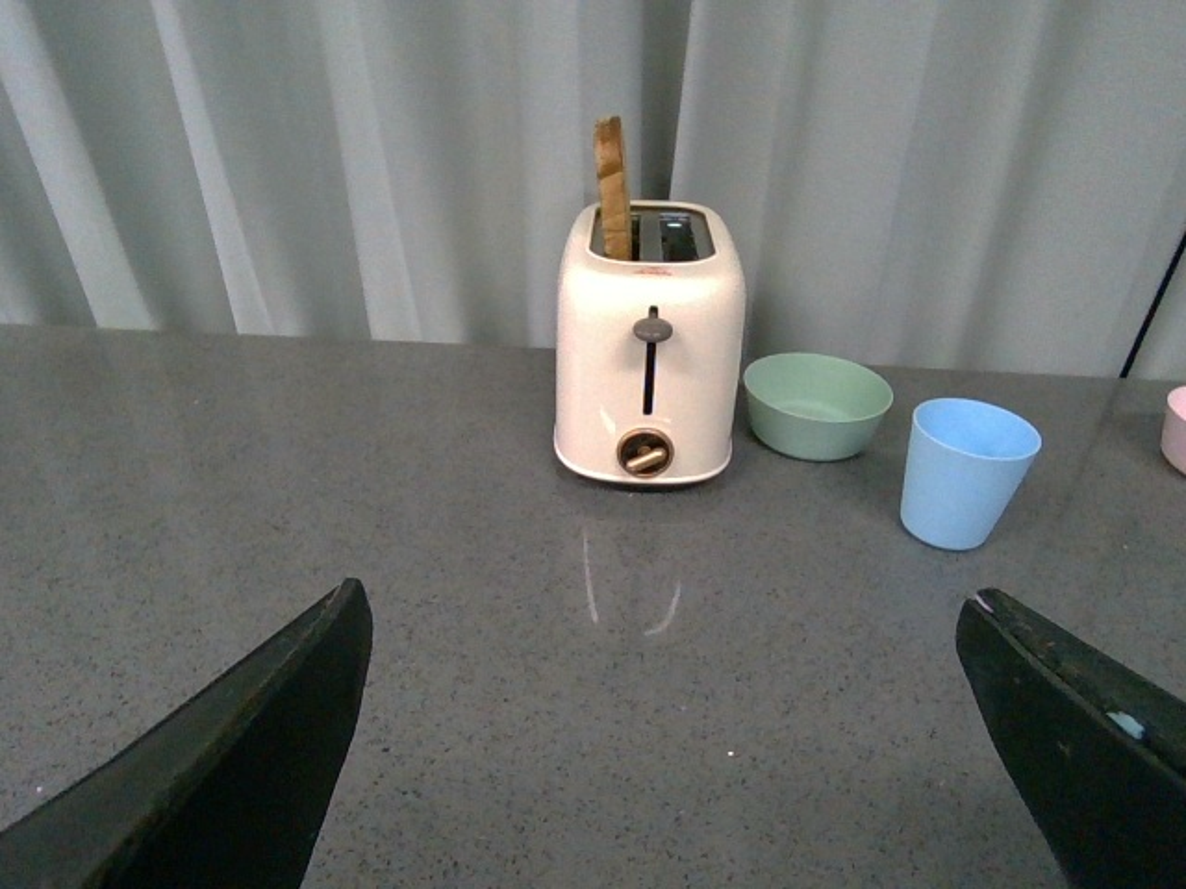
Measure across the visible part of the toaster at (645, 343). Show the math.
Actual size ≈ 12.2 cm
Edges: (559, 341), (740, 346)
Size in pixels = √((740 - 559)² + (346 - 341)²) = 181 px
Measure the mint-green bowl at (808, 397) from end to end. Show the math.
Actual size ≈ 11.5 cm
Edges: (749, 406), (888, 406)
Size in pixels = 888 - 749 = 139 px
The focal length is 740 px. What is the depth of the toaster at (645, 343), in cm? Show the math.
Distance = focal length × actual size / size in pixels = 740 × 12.2 / 181 = 49.9 cm
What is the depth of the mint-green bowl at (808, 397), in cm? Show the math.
Distance = focal length × actual size / size in pixels = 740 × 11.5 / 139 = 61.2 cm
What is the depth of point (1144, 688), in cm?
7.7
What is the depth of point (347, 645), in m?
0.09
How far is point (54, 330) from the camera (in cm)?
79.6
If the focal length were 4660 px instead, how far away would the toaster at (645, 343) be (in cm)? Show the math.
Distance = focal length × actual size / size in pixels = 4660 × 12.2 / 181 = 314.1 cm
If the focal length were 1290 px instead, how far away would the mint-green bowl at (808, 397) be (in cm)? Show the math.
Distance = focal length × actual size / size in pixels = 1290 × 11.5 / 139 = 106.7 cm
